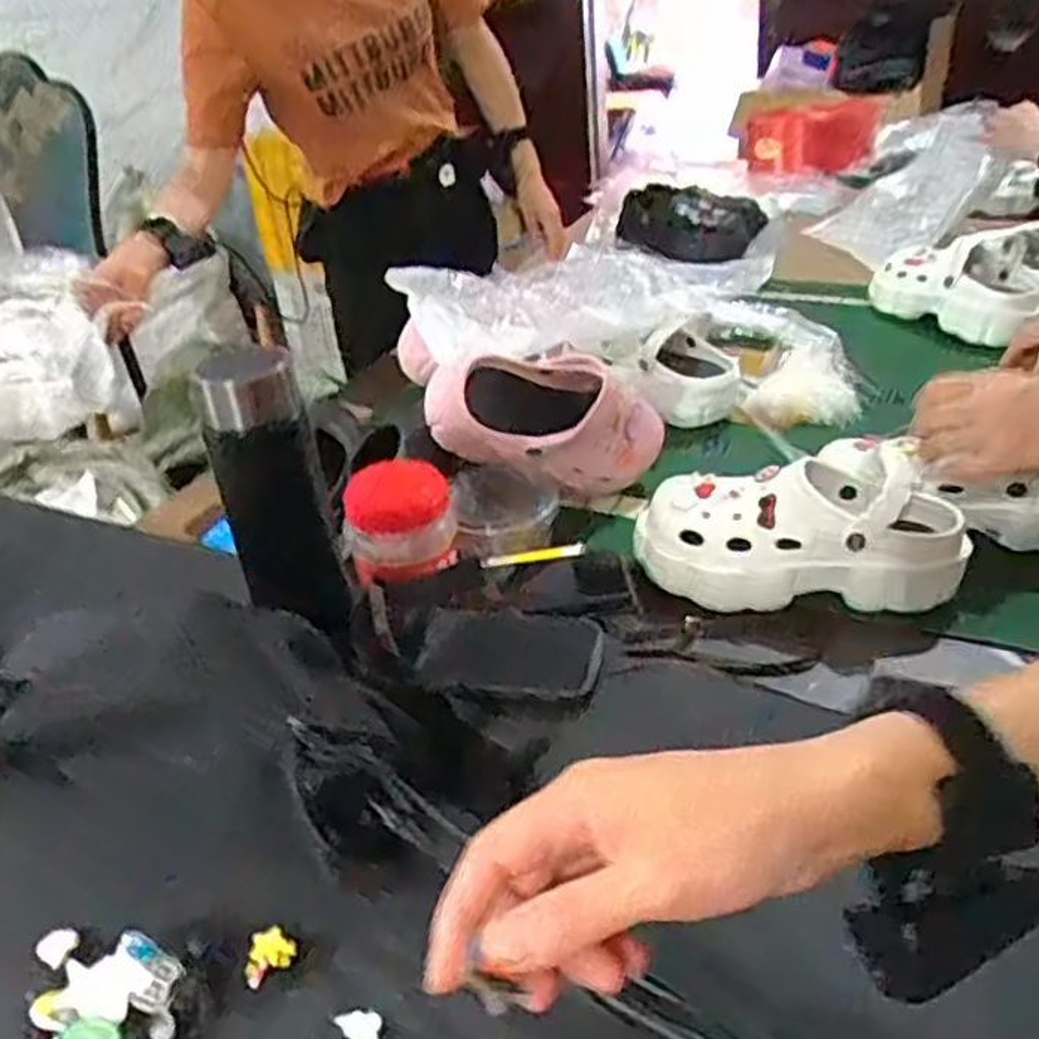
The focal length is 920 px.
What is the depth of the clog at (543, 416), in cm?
92.8
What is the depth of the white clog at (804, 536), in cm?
79.7
